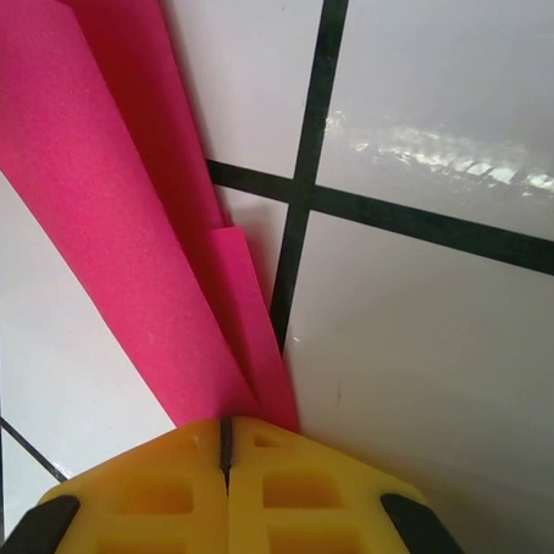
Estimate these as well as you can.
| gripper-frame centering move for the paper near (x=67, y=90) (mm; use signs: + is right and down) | [-29, -62] |
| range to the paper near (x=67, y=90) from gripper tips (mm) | 72 |
